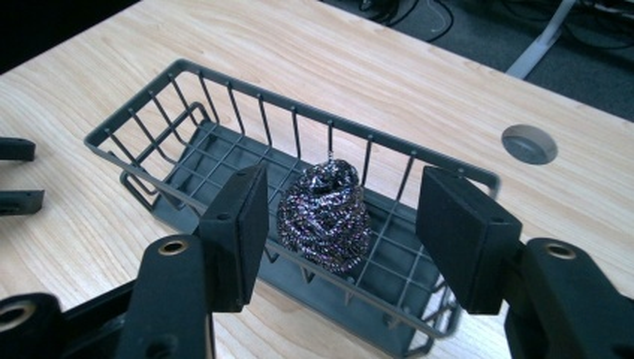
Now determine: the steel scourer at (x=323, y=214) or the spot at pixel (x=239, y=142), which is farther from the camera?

Looks like the spot at pixel (x=239, y=142).

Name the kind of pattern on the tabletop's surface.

Light wood grain

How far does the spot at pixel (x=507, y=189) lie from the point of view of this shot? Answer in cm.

Close to 28.5 centimeters.

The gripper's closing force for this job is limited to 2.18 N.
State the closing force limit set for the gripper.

The closing force limit is 2.18 N.

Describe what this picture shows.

Black gripper fingers are positioned over a dark grey wire basket holding a shiny metallic scourer on a desk.

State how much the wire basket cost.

Can't tell from the photo.

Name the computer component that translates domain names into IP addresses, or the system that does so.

DNS (Domain Name System)

